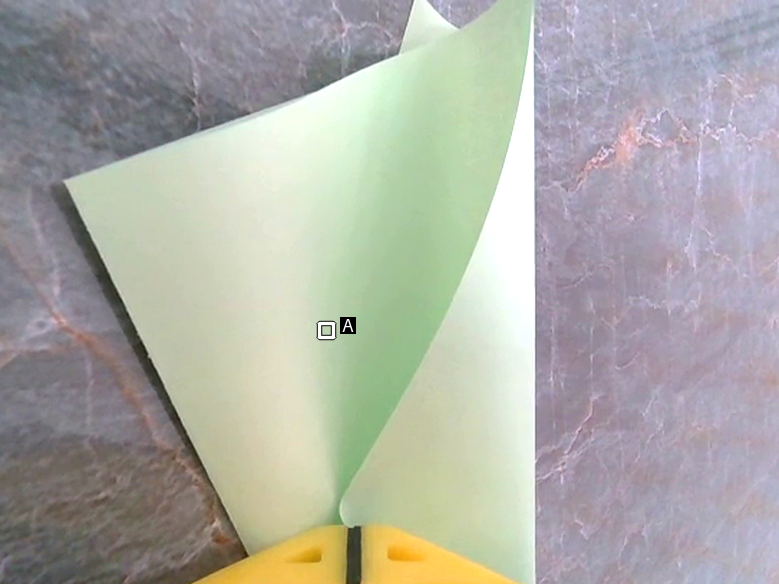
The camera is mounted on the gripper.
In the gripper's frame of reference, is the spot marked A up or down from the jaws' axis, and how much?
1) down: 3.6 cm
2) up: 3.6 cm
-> 2) up: 3.6 cm
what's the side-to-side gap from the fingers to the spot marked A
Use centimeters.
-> Left: 0.4 cm.
